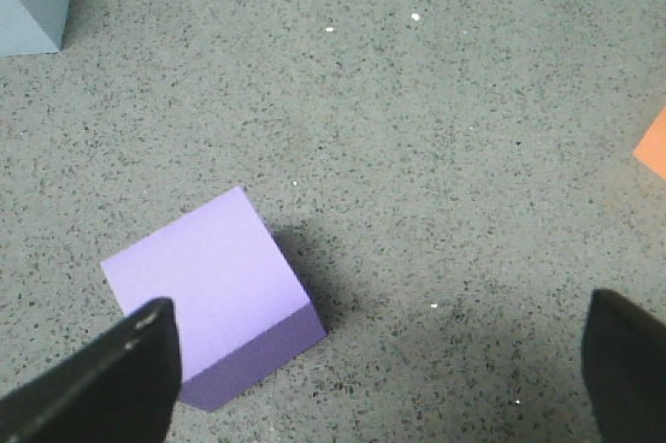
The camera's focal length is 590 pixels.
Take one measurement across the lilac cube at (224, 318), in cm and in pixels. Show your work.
Physical span ≈ 7.9 cm
Edge pixels: (167, 225), (261, 378)
Span in pixels = √((261 - 167)² + (378 - 225)²) = 180 px
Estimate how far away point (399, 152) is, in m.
0.321
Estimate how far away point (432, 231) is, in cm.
30.0
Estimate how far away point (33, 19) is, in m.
0.330
